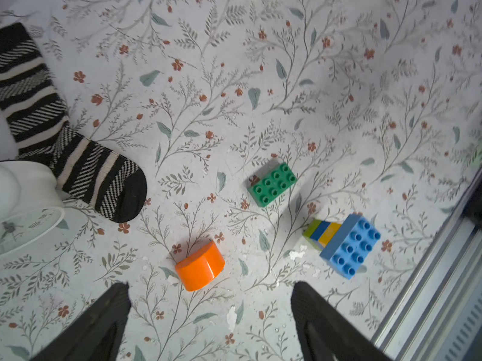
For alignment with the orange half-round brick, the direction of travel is left.
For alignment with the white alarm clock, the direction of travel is left.
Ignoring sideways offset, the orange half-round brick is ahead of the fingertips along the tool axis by 4.7 inches.
